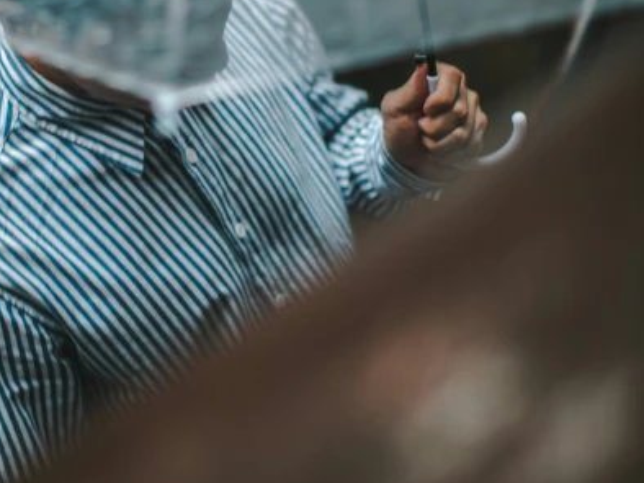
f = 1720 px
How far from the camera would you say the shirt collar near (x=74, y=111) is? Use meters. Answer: Approximately 1.618 meters.
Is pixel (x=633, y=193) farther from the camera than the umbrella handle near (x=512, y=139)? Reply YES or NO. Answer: NO
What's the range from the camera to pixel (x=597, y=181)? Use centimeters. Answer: The camera is 76.9 centimeters from pixel (x=597, y=181).
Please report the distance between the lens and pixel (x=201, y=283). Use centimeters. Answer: I'd estimate 165.4 centimeters.
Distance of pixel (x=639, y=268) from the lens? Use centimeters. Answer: The camera is 76.9 centimeters from pixel (x=639, y=268).
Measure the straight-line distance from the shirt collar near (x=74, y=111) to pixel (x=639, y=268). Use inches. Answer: Straight line: 35.9 inches.
